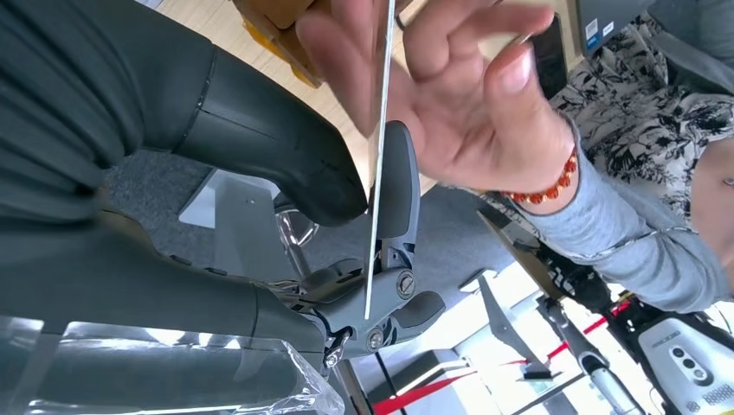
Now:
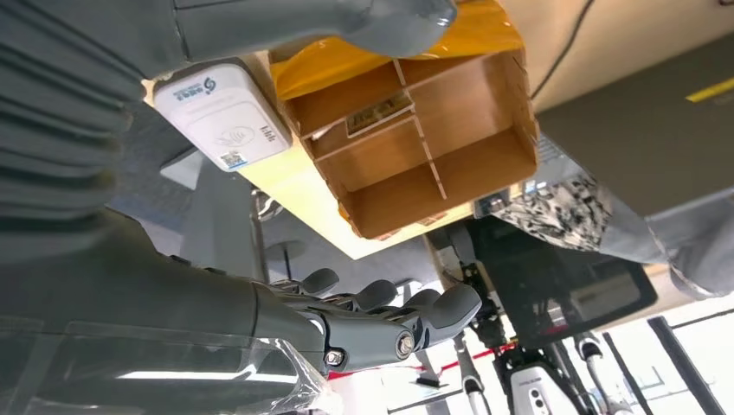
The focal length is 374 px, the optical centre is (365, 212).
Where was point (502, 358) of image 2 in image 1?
[618, 321]
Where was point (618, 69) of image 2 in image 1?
out of view
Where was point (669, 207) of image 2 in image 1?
out of view
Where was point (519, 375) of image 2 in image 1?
[649, 335]
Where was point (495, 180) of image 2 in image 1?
out of view
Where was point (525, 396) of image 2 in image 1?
[666, 358]
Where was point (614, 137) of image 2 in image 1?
out of view
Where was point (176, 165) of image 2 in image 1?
[192, 207]
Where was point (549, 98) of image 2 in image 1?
out of view
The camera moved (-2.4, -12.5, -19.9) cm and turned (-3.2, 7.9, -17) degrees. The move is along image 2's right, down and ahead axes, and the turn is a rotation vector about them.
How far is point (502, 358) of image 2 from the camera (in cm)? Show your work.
Same point in image 1: (618, 321)
Lens distortion: small
Without the rotation = (618, 321) rotated by (3.2, -7.9, 17) degrees = (511, 348)
Shift in y = 348 - 358 = -10 px
Pixels from centre = 348 - 212 = 136 px
Depth = (focal length * move down - pixels from centre * move ahead) / shift = (374 * (-12.5) - 136 * (-19.9)) / (-10) = (-4675 - (-2706.4)) / (-10) = -1968.6 / (-10) = 196.9 cm
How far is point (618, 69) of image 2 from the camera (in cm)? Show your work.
Same point in image 1: out of view, so can't triangulate
Estimated depth: about 48.5 cm
